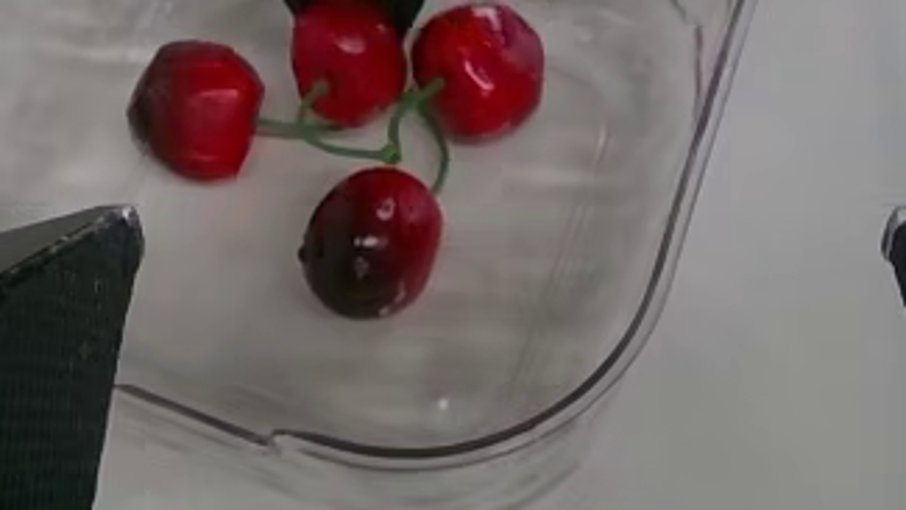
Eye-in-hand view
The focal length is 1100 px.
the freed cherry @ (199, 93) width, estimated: 1.1 inches
